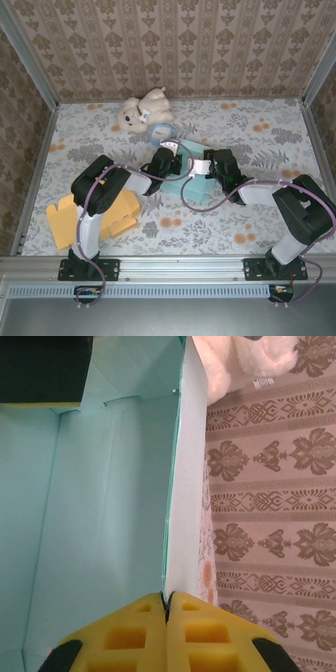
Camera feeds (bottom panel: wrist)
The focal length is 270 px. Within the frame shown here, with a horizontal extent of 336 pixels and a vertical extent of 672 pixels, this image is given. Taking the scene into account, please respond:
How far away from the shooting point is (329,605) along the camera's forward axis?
43.0 cm

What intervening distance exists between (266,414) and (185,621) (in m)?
0.425

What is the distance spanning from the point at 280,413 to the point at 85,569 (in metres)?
0.390

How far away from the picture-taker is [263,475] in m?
0.445

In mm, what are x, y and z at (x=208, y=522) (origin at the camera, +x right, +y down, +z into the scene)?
(65, 30, 440)

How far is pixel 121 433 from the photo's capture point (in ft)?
0.502

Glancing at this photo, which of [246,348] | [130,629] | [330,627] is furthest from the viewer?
[330,627]

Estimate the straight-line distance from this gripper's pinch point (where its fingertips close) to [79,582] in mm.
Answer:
75

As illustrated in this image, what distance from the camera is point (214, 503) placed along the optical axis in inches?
19.21

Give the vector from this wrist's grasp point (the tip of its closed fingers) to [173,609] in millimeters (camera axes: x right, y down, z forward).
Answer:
(2, -6, -16)

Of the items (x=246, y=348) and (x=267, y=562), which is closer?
(x=246, y=348)

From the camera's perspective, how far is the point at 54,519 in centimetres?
16.4

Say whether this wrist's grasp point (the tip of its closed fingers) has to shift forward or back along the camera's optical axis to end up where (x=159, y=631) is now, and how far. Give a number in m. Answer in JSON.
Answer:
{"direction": "back", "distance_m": 0.027}

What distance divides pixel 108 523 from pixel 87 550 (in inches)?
0.78

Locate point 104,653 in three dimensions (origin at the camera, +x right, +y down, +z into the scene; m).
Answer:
(-0.014, 0.032, 0.058)

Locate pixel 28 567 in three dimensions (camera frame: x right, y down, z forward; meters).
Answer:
(-0.082, 0.037, 0.157)

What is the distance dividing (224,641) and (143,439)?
0.357 feet

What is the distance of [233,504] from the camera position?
0.473 meters

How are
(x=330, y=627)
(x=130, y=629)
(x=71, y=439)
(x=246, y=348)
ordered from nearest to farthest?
(x=130, y=629) < (x=71, y=439) < (x=246, y=348) < (x=330, y=627)

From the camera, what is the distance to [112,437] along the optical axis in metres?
0.156

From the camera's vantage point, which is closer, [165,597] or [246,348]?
[165,597]

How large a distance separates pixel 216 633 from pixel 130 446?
0.108m

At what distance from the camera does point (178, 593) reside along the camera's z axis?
9.0 centimetres

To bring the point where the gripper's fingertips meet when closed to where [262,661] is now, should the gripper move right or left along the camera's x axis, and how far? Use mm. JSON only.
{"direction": "right", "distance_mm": 20}

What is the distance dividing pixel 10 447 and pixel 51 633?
0.106 metres

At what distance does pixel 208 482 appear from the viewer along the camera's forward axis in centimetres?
45.1

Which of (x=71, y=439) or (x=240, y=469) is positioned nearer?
(x=71, y=439)
